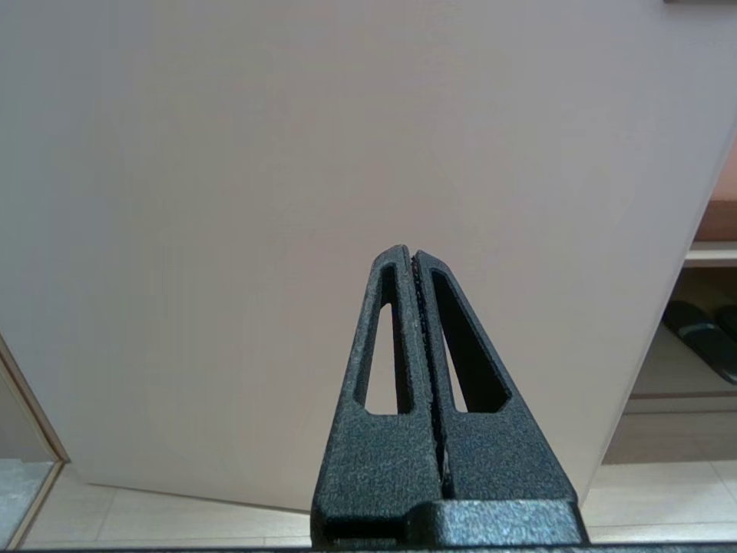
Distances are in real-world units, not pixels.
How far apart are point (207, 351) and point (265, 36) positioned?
44.1 cm

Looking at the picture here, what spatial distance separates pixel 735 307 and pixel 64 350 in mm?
1538

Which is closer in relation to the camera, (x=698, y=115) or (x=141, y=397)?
(x=698, y=115)

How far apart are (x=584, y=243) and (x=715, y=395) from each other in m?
0.864

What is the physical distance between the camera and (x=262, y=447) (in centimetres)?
84.1

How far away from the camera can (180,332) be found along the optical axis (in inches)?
27.87

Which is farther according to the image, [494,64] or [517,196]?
[517,196]

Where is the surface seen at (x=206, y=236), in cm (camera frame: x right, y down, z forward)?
(-19.9, -4.8, 61.2)

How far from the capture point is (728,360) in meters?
1.175

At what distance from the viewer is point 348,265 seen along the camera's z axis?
612 millimetres

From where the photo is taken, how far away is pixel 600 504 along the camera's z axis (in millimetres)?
959

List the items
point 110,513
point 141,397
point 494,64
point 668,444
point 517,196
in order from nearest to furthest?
point 494,64
point 517,196
point 141,397
point 110,513
point 668,444

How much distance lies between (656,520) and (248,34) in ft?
3.492

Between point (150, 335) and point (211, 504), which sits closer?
point (150, 335)

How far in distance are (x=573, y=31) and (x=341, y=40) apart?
20.9 cm

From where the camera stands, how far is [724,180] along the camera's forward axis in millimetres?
949

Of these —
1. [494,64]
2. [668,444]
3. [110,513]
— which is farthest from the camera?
[668,444]

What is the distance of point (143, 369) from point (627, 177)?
707mm

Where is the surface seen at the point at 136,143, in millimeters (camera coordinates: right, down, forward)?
(-257, -147, 552)

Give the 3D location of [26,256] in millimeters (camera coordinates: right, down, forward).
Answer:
(-459, -26, 665)

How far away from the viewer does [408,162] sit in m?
0.530

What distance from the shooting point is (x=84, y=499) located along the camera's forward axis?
95.7cm

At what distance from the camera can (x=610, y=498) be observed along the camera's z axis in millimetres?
974
